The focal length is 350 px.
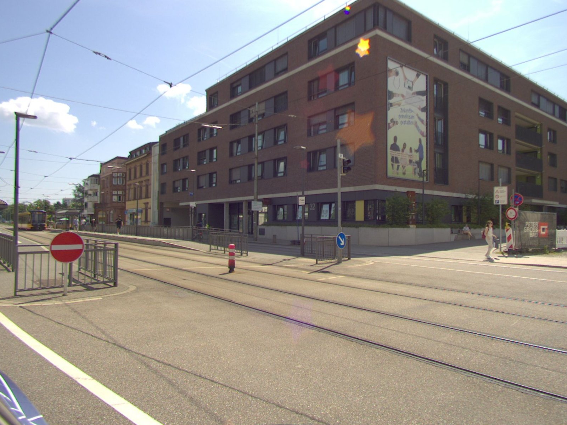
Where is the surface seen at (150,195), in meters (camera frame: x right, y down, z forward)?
(-21.40, -2.69, 57.22)

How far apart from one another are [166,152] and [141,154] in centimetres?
1280

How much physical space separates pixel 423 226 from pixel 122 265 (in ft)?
62.8

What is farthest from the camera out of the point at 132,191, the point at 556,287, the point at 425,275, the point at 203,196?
the point at 132,191

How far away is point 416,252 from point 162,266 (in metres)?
13.2

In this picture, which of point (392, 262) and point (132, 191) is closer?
point (392, 262)

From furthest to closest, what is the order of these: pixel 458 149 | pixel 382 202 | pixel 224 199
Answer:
pixel 224 199 > pixel 458 149 > pixel 382 202

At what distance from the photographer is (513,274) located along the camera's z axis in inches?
412

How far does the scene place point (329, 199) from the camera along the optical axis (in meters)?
27.4

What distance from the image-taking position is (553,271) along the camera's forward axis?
11.6 m

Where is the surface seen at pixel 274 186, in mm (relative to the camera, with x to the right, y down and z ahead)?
(-808, -2344, 32534)

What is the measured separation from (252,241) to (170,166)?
25.7 metres

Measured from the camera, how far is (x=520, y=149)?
41812mm

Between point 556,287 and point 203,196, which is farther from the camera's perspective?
point 203,196

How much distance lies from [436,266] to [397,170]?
14160 mm

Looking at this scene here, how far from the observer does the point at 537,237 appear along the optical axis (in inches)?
710

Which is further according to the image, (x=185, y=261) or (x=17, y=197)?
(x=185, y=261)

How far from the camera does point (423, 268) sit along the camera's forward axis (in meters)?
11.5

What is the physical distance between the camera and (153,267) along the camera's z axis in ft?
38.3

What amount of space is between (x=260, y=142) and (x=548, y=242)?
24426mm

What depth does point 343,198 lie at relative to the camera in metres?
26.4

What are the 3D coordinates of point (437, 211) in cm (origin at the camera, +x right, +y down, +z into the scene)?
(1083, -9, 2480)

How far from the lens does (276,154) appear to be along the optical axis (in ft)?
107
